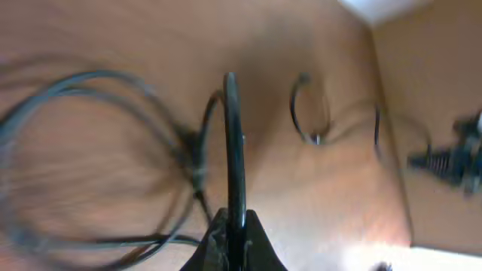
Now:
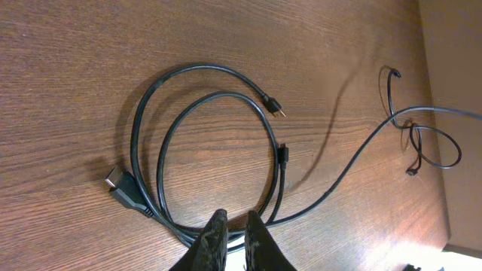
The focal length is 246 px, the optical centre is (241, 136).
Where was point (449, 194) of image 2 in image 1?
[409, 199]
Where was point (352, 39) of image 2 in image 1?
[322, 69]
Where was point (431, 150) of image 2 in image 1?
[392, 161]
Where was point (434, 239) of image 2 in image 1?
[401, 239]
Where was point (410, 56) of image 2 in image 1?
[368, 81]
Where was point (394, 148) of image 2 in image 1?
[362, 161]
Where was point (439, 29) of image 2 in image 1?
[388, 59]
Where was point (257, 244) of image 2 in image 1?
on the gripper
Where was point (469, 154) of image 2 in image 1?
hidden
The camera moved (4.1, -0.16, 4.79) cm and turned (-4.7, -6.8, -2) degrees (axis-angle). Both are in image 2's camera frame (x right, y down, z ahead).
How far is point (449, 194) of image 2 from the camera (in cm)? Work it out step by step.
Same point in image 1: (409, 199)
Lens distortion: small
With the camera's turn undone = (409, 199) rotated by (4.7, 6.8, 2) degrees = (450, 189)
Parallax in y = 189 − 194 = -5 px, too small to triangulate
Depth ≈ 76.3 cm
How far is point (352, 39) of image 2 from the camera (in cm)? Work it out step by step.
Same point in image 1: (322, 69)
Lens distortion: small
With the camera's turn undone = (322, 69) rotated by (4.7, 6.8, 2) degrees = (361, 46)
Parallax in x = 361 − 352 = 9 px, too small to triangulate
Depth ≈ 47.6 cm
